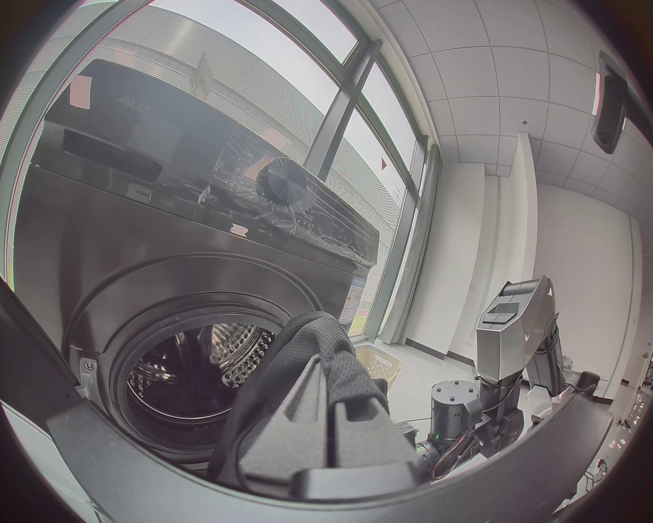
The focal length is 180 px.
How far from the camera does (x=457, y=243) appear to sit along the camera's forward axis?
6.472 ft

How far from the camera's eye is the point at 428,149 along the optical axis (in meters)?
2.122

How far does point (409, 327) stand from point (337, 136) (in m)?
2.275

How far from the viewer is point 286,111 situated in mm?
817

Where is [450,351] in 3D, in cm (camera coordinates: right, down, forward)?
(169.6, 124.4, 191.7)

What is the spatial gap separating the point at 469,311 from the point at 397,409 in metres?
1.818

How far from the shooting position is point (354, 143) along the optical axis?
119.2 centimetres

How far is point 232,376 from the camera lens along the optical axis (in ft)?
1.479

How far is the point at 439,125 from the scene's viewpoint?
1637 millimetres

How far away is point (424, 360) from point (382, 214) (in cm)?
173.0

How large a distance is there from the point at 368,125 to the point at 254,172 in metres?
1.584

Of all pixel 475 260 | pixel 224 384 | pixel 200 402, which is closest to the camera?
pixel 200 402

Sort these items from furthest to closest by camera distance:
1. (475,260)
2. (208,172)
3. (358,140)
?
(475,260)
(358,140)
(208,172)

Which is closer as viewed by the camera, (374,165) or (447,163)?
(374,165)

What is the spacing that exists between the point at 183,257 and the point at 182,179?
0.076m

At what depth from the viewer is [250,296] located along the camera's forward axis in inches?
8.71

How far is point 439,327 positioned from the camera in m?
1.910

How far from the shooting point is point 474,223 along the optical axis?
1874 millimetres

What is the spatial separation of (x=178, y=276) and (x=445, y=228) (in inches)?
104.58

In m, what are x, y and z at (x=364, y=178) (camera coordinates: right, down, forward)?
(0.314, -0.680, 1.361)

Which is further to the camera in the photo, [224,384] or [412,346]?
[412,346]

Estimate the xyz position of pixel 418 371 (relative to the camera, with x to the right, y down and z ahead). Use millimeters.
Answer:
(899, 1079, 1419)

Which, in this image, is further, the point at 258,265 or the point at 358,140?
the point at 358,140
